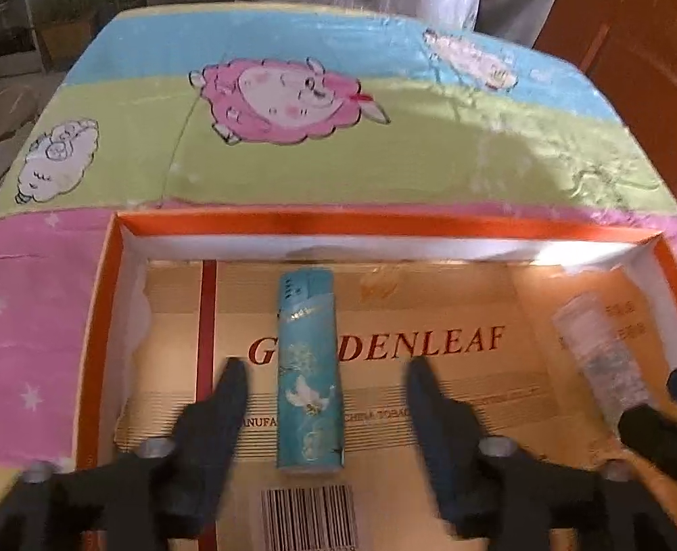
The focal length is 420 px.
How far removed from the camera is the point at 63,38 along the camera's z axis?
1.13 meters

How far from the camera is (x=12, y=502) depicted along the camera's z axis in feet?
0.17

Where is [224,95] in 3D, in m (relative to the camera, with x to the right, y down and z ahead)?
(-0.075, -0.119, 0.250)

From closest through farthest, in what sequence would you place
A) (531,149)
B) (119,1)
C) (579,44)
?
(531,149)
(579,44)
(119,1)

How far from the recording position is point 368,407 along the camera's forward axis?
0.15m

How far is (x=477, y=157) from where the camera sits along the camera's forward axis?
9.93 inches

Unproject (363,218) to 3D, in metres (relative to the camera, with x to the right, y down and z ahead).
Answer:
(0.010, -0.023, 0.167)

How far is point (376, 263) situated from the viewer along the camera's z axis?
0.19 metres

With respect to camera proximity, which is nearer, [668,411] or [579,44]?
[668,411]

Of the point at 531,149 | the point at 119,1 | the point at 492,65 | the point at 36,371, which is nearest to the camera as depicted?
the point at 36,371

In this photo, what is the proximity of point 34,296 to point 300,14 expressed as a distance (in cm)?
33.4

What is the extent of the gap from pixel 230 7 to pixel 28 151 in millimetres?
245

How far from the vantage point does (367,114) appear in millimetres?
257

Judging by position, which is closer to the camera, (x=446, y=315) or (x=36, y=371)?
(x=36, y=371)

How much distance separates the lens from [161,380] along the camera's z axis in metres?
0.14

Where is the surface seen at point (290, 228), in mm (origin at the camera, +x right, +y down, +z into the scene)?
(-19, -19, 166)

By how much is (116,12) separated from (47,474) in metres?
1.69

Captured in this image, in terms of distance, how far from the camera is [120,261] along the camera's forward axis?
14.7cm

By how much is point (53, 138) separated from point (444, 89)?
0.28m

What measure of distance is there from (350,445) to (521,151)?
0.762 ft

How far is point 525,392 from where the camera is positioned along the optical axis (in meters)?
0.17

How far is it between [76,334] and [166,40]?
261 millimetres

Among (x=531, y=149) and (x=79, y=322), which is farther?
(x=531, y=149)
